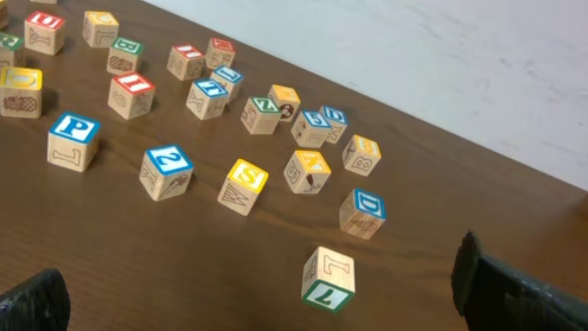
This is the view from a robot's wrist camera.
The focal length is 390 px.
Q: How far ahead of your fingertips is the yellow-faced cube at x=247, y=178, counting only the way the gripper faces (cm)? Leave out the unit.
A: 21.0
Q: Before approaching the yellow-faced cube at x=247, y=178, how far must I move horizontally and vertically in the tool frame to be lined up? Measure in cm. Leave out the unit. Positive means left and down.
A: 0.6, 7.9
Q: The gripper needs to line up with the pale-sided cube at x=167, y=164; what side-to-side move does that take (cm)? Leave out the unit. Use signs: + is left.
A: 6.7
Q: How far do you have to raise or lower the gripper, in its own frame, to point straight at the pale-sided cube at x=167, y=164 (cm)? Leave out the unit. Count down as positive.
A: 6.0
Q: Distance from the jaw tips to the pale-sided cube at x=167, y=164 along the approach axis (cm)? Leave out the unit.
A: 19.7
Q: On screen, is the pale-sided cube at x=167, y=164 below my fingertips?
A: no
